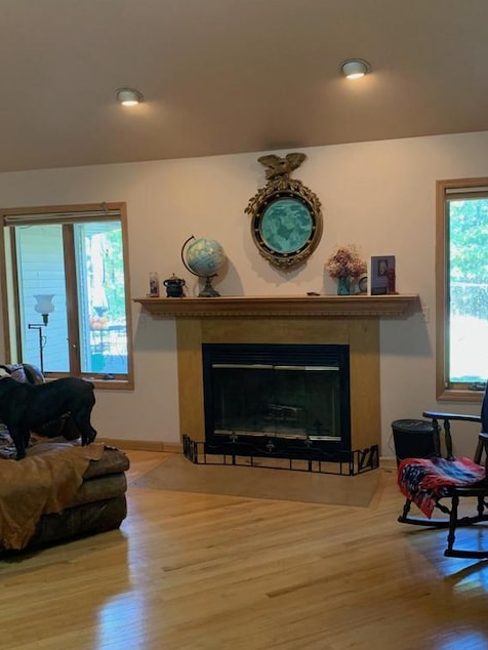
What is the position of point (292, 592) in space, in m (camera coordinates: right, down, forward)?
(0.23, 1.24, 2.82)

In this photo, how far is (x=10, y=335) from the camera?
18.5 ft

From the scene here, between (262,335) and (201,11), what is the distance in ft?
7.84

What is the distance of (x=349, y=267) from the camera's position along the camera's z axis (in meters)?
4.59

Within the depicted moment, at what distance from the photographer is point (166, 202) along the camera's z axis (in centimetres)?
516

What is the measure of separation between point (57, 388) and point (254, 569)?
5.31ft

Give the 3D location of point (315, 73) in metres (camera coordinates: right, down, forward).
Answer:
(0.45, -1.59, 3.94)

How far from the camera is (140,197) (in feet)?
17.1

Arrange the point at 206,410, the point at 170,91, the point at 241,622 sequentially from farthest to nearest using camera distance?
the point at 206,410 > the point at 170,91 > the point at 241,622

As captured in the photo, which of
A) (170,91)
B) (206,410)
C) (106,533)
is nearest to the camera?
(106,533)

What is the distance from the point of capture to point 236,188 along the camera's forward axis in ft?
16.4

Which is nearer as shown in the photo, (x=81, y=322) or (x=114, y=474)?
(x=114, y=474)

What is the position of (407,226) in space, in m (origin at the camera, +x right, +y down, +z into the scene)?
(1.22, -0.74, 4.61)

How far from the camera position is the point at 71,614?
2.69 meters

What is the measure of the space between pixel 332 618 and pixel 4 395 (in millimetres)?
2213

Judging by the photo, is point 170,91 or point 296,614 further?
point 170,91

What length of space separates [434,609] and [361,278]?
2.57 metres

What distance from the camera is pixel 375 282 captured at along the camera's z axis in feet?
15.1

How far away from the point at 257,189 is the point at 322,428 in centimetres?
198

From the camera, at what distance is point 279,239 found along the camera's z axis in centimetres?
488

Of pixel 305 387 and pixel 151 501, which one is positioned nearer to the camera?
pixel 151 501

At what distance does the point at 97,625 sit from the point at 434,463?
1947 millimetres

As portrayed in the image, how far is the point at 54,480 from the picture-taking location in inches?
131
